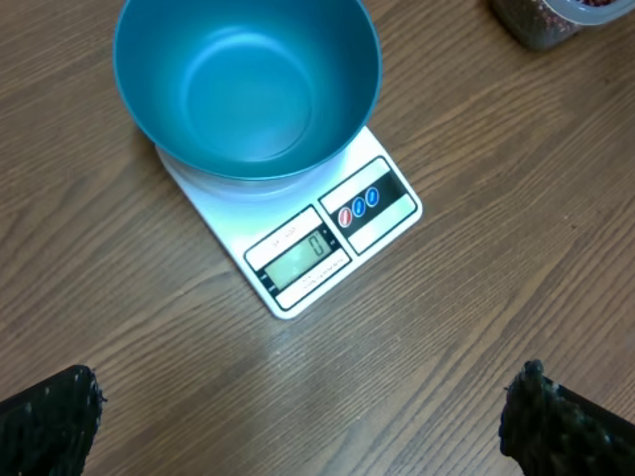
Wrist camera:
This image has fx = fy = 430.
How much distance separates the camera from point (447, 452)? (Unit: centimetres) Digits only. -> 33.5
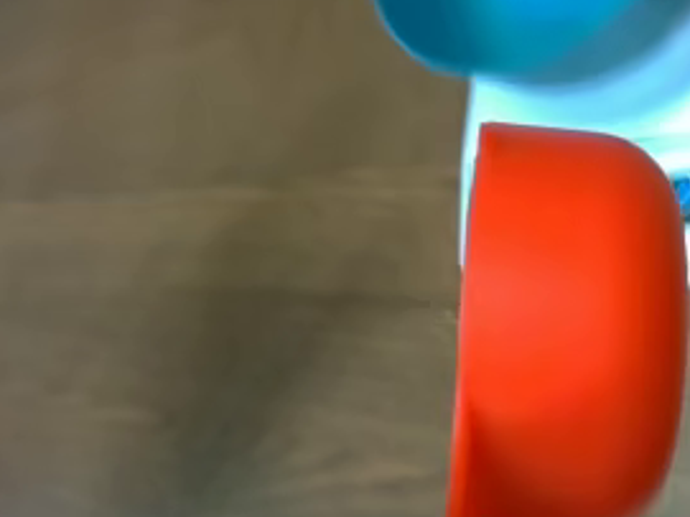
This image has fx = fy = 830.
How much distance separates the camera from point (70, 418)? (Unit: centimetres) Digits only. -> 68.4
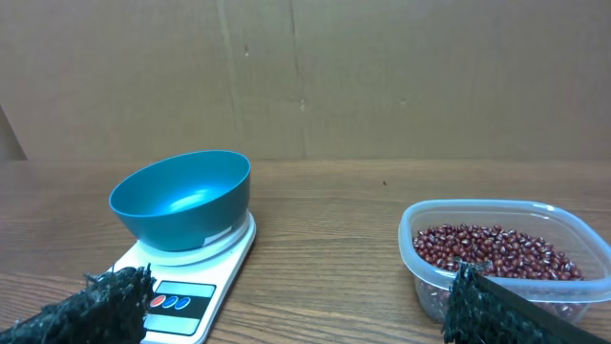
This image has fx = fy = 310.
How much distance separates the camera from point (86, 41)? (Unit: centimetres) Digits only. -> 66.2
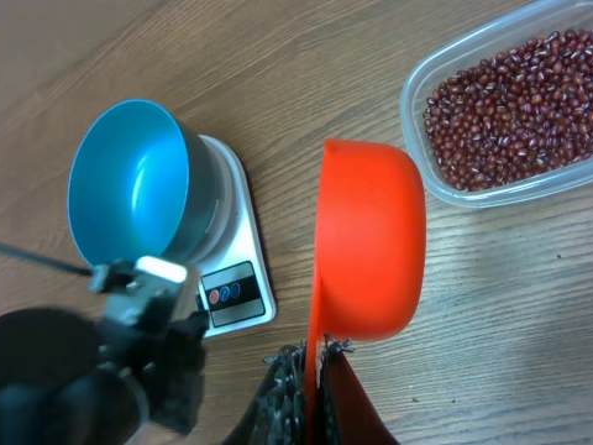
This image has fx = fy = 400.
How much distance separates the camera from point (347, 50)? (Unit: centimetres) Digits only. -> 39.4
